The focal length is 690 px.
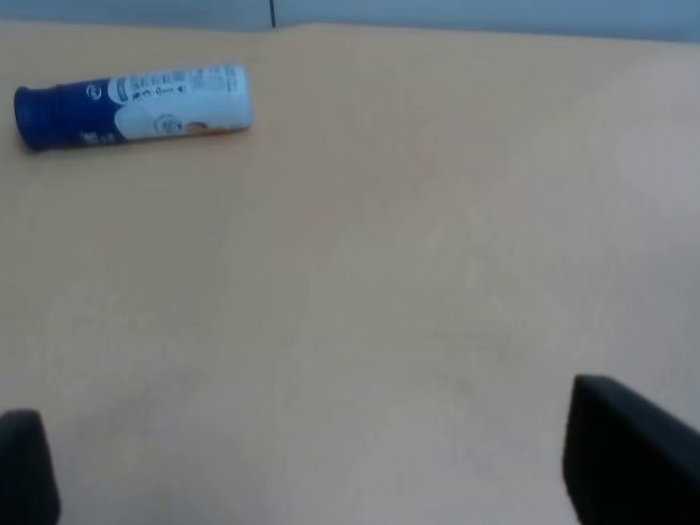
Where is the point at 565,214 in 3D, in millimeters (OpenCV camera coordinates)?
(162, -36, 518)

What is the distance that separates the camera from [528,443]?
40.5cm

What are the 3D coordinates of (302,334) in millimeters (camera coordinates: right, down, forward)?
(-31, 47, 453)

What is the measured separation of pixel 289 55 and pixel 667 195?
1.136 ft

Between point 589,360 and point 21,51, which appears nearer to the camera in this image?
point 589,360

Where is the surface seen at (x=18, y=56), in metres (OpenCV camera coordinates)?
(-0.298, -0.185, 0.636)

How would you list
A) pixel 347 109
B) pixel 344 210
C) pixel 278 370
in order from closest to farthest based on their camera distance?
pixel 278 370
pixel 344 210
pixel 347 109

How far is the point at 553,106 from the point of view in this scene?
0.594 meters

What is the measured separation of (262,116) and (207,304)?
194 mm

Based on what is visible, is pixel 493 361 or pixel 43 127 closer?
pixel 493 361

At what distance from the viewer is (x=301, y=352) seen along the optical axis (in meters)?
0.444

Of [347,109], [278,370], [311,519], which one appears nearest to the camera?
[311,519]

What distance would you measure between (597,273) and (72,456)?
35.9 centimetres

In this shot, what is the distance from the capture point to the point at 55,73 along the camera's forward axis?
621 millimetres

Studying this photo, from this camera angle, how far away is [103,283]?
0.478 metres

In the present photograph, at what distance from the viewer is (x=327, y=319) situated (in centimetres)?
46.0

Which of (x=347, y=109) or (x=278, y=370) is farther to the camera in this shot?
(x=347, y=109)

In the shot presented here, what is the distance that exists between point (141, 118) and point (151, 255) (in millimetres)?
117

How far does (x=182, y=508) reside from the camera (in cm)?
38.3

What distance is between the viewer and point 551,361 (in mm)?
440

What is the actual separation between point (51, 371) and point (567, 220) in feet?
1.217

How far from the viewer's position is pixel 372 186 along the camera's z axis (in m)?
0.536

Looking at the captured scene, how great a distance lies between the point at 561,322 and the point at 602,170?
15.4 cm
